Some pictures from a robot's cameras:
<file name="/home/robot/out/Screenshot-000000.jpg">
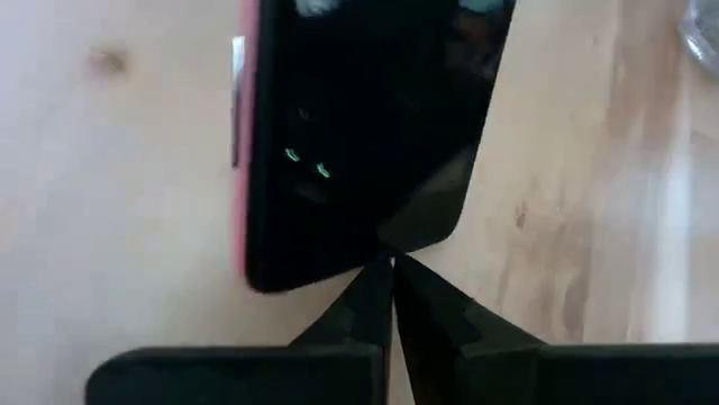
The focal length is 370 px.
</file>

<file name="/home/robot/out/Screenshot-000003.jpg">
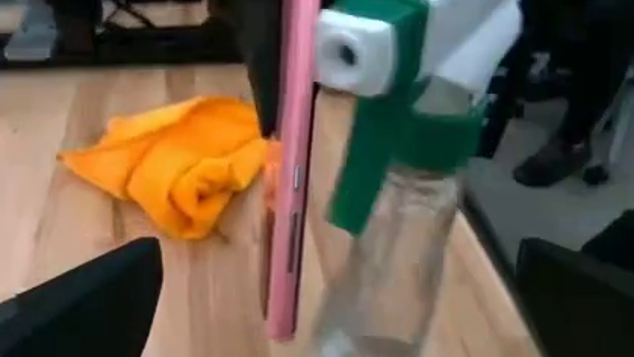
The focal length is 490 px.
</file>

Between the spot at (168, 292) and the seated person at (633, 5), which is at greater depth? seated person at (633, 5)
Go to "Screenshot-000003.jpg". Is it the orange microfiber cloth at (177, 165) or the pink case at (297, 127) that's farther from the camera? orange microfiber cloth
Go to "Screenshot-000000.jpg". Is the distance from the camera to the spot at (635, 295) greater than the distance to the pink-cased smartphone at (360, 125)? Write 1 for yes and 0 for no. 1
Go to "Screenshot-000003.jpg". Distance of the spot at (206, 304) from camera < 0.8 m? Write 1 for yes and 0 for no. 1
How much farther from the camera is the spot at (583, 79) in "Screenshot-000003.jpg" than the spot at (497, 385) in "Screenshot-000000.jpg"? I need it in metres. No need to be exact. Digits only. 1.34
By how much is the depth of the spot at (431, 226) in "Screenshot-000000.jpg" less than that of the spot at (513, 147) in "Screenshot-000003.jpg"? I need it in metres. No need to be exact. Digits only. 1.59
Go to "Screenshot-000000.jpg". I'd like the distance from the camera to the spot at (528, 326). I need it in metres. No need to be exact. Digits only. 0.12
